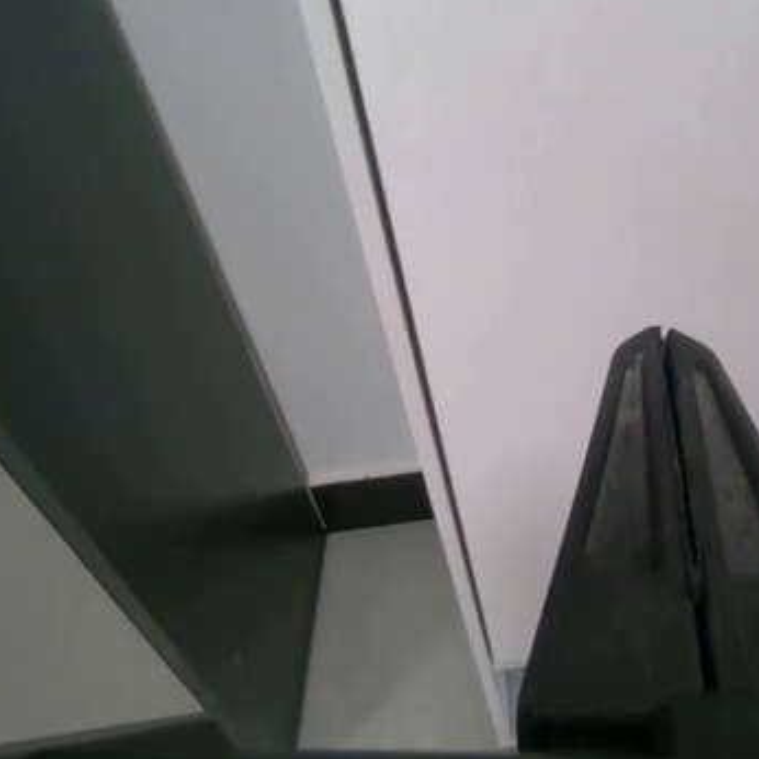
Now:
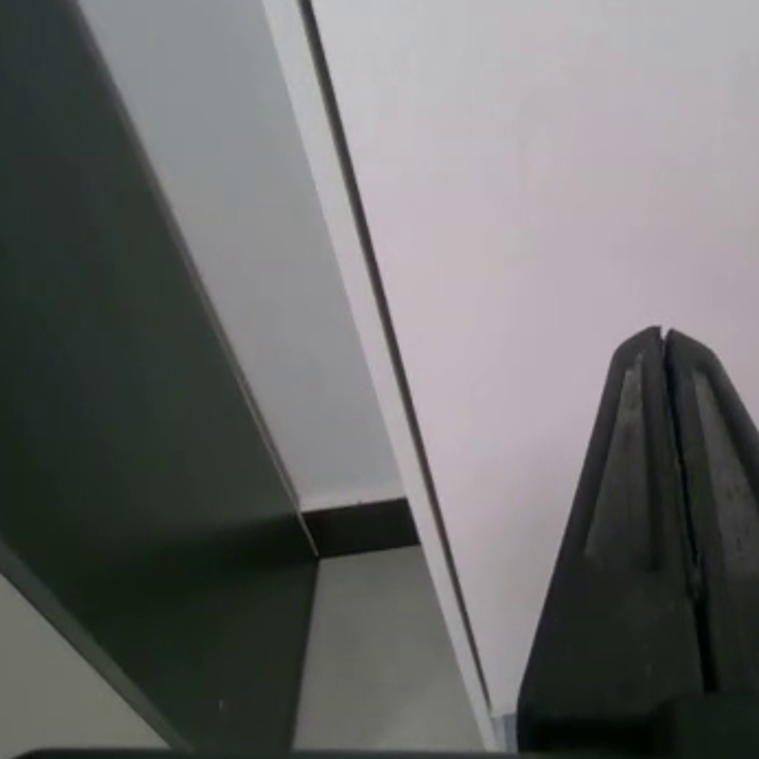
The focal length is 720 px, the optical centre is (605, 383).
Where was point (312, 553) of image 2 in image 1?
[320, 528]
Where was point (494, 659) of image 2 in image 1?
[496, 612]
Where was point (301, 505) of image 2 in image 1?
[310, 480]
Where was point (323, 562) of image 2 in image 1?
[331, 536]
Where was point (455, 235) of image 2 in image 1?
[459, 197]
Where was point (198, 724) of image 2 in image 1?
[216, 676]
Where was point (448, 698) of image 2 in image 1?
[452, 663]
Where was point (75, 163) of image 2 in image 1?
[102, 143]
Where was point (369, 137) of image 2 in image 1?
[382, 104]
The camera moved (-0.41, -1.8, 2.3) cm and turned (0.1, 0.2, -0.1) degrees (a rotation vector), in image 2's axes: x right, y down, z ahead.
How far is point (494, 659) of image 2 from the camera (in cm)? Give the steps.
Match in image 1: (496, 612)
Lens distortion: small
Without the rotation = (496, 612) rotated by (-0.1, -0.2, 0.1) degrees = (493, 613)
Shift in y = 613 - 659 = -46 px
Pixels from centre = 613 - 383 = 230 px
Depth = (focal length * move down - pixels from centre * move ahead) / shift = (720 * (-1.8) - 230 * 2.3) / (-46) = (-1296 - 529) / (-46) = -1825 / (-46) = 39.7 cm
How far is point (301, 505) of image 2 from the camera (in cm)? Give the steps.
Match in image 1: (310, 480)
Lens distortion: small
Without the rotation = (310, 480) rotated by (-0.1, -0.2, 0.1) degrees = (307, 481)
Shift in y = 481 - 505 = -24 px
Pixels from centre = 481 - 383 = 98 px
Depth = (focal length * move down - pixels from centre * move ahead) / shift = (720 * (-1.8) - 98 * 2.3) / (-24) = (-1296 - 225.4) / (-24) = -1521.4 / (-24) = 63.4 cm
